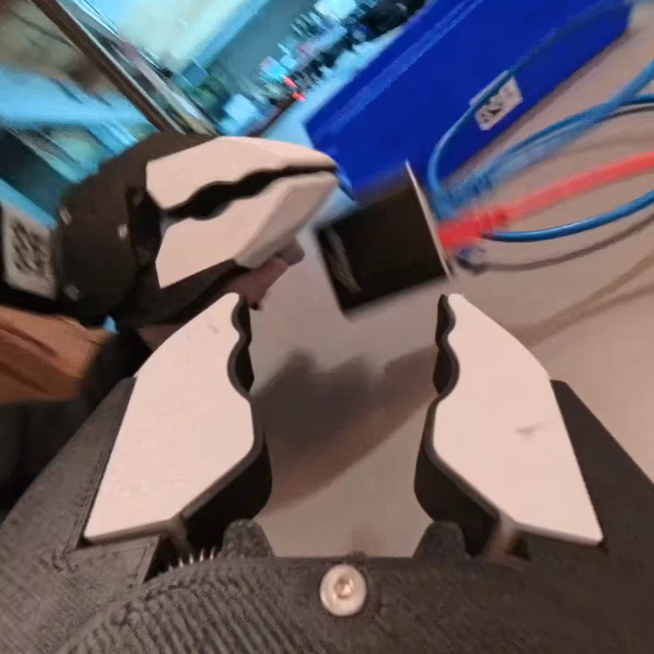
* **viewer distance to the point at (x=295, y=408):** 0.288 meters
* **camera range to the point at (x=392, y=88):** 0.309 meters
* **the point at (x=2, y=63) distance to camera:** 4.528 meters
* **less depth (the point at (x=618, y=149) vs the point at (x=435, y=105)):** the point at (x=618, y=149)
